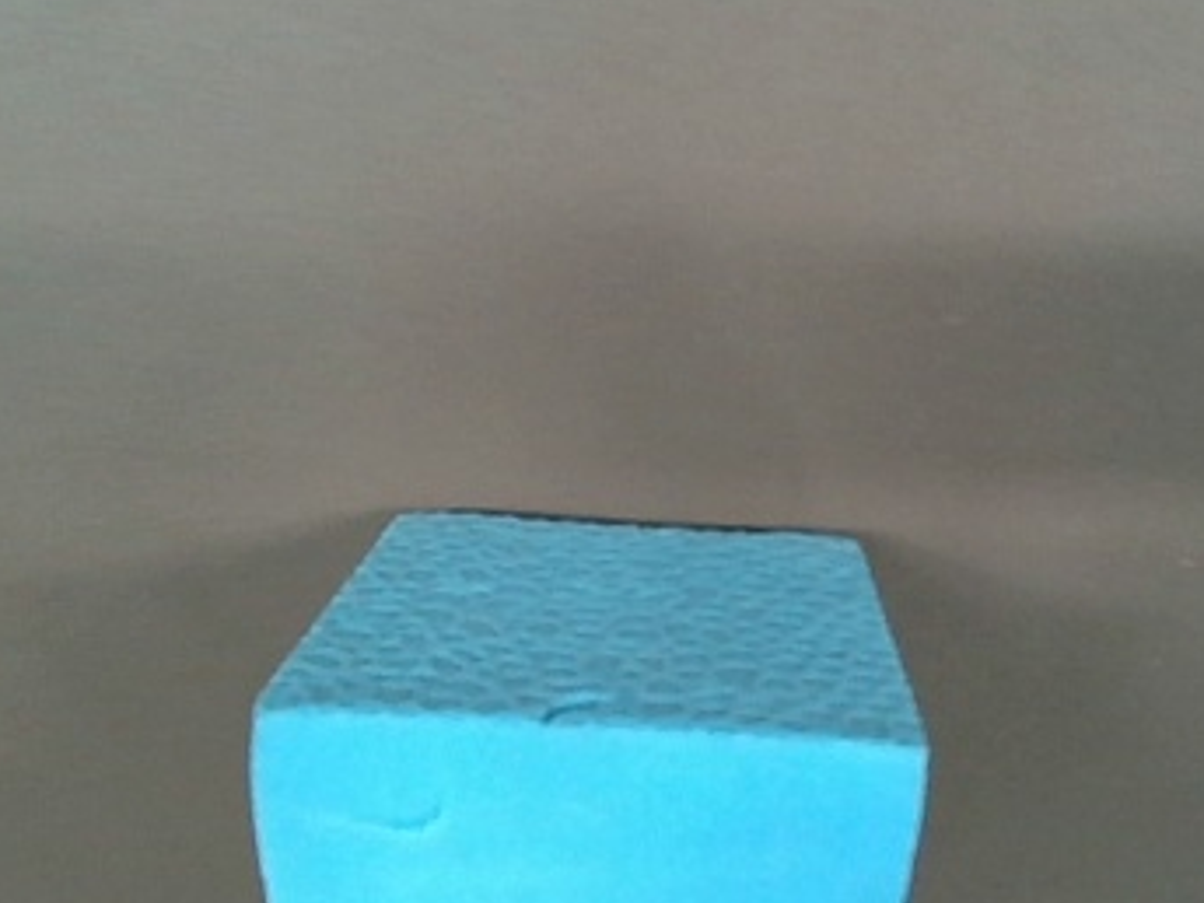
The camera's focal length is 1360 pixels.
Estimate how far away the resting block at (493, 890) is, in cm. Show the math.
Physical size ≈ 5.9 cm
Edges: (267, 890), (904, 890)
Size in pixels = 904 - 267 = 637 px
Distance from the camera = focal length * physical size / size in pixels = 1360 * 5.9 / 637 = 12.6 cm
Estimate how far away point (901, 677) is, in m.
0.14
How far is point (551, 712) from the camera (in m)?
0.12
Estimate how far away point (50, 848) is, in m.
0.19
